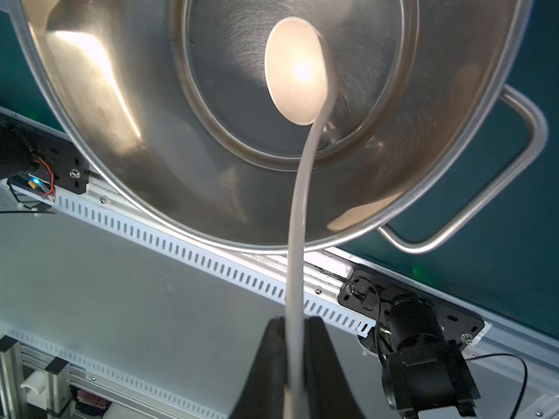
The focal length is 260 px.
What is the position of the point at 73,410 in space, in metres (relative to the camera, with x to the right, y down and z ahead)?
(-0.529, 0.481, 0.712)

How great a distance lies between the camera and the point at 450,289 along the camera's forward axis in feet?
1.184

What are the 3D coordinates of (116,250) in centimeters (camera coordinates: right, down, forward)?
(-27.0, 6.2, 44.0)

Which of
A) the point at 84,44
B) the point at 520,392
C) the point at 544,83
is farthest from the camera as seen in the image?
the point at 520,392

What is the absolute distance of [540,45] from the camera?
232mm

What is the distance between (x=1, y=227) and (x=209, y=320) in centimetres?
39.5

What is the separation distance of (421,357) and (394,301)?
0.102 metres

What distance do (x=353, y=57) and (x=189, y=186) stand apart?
211 mm

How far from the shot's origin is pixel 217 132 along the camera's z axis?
1.036 ft

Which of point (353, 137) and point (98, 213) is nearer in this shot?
point (353, 137)

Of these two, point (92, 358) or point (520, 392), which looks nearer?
point (520, 392)

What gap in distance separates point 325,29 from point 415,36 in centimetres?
9.0

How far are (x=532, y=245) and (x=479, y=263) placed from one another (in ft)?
0.203

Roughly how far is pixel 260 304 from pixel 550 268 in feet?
1.318

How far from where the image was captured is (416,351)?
0.919 ft

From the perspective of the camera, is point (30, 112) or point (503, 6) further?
point (30, 112)

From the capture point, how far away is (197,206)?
211mm

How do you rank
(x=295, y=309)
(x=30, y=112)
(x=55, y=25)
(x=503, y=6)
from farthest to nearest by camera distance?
(x=30, y=112), (x=55, y=25), (x=503, y=6), (x=295, y=309)

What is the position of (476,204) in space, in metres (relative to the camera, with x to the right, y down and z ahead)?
(0.106, -0.003, 0.134)

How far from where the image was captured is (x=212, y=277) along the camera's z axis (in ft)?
1.404

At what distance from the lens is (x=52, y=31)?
0.506ft

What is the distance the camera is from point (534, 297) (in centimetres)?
34.3

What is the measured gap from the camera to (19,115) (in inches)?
14.53
